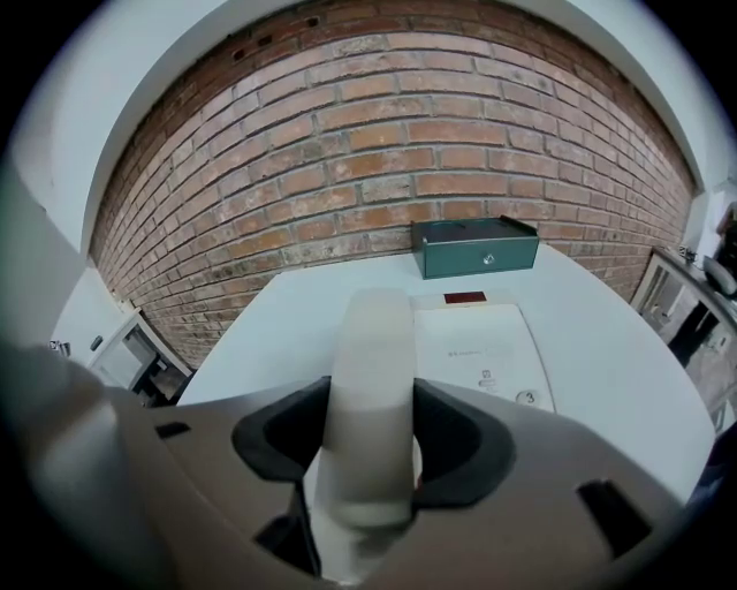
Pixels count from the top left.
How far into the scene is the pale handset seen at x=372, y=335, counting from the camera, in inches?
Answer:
~4.4 in
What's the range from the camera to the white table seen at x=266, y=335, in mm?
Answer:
~258 mm
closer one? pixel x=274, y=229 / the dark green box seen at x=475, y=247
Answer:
the dark green box seen at x=475, y=247
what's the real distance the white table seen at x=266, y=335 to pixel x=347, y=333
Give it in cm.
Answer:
~21.5 cm
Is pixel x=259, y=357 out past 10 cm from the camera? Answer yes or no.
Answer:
yes
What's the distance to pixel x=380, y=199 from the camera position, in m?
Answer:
~0.367 m
